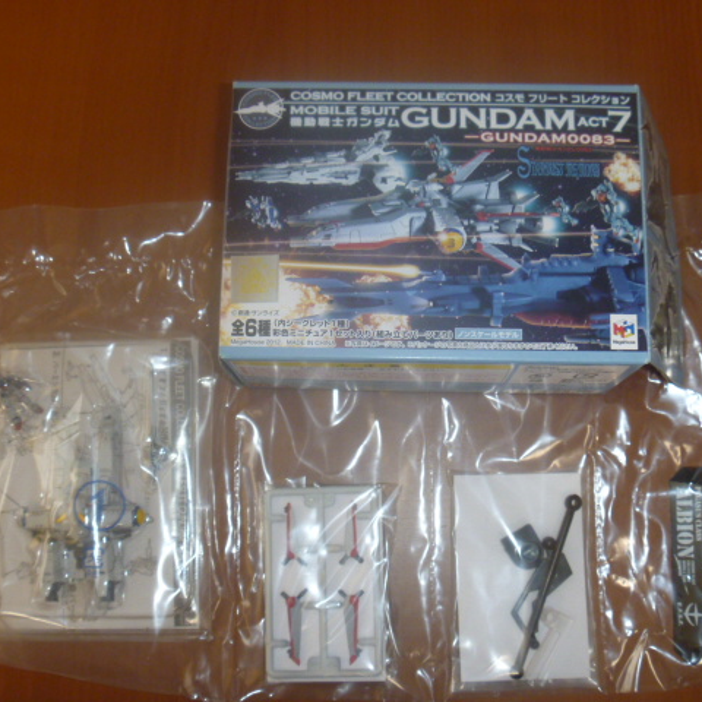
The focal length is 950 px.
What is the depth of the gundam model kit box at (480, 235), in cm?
34.8
